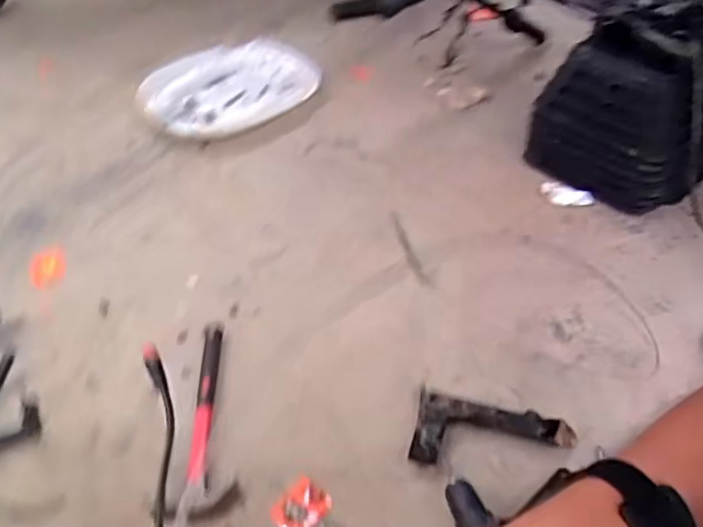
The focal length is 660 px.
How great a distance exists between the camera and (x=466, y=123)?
1.32m

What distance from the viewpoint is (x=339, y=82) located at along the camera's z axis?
1.44m

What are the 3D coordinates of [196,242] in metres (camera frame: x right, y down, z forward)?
(-0.254, -0.035, 1.078)

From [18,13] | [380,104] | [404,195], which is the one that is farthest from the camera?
[18,13]

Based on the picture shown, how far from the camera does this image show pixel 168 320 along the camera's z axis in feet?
3.20

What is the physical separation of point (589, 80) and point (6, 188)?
100.5cm

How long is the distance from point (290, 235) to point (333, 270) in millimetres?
110

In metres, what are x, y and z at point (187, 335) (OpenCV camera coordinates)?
(-0.241, 0.105, 0.962)

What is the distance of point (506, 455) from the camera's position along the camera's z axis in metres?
0.81

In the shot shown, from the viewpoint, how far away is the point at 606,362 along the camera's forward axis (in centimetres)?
92.0

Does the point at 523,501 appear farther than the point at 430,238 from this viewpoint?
No

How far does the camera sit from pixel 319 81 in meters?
1.44

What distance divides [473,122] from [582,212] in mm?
311

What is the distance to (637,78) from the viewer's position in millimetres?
1072

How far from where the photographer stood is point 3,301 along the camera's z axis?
94.8cm

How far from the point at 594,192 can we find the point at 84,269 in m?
0.85

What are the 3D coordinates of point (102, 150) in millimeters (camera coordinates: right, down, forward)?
(-480, -217, 1272)

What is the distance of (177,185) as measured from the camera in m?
1.16

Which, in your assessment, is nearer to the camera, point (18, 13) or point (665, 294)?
point (665, 294)

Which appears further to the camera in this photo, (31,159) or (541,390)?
(31,159)

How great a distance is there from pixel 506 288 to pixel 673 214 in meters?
0.34

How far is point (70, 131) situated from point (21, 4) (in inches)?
23.34

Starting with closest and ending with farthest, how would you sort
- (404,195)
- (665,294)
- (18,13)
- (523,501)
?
(523,501)
(665,294)
(404,195)
(18,13)
